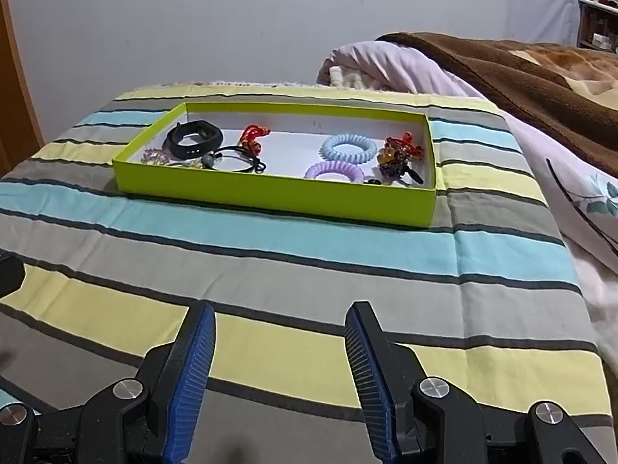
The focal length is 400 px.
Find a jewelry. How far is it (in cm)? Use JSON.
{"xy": [346, 169], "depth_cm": 34.5}
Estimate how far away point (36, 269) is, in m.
0.272
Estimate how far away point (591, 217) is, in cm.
36.7
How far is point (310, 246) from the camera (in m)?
0.278
